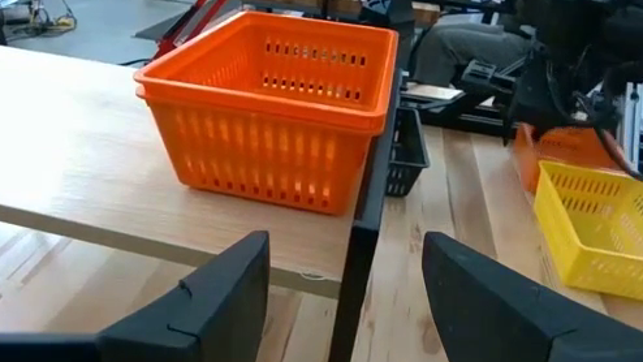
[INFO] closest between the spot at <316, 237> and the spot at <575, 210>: spot at <316, 237>
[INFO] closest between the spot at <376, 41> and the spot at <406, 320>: spot at <376, 41>
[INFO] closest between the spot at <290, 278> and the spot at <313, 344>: spot at <290, 278>
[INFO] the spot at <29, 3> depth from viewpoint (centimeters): 341.9
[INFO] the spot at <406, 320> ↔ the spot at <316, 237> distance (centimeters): 18.9
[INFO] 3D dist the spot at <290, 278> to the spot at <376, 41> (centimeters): 18.5
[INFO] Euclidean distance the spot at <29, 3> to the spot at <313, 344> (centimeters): 423.7
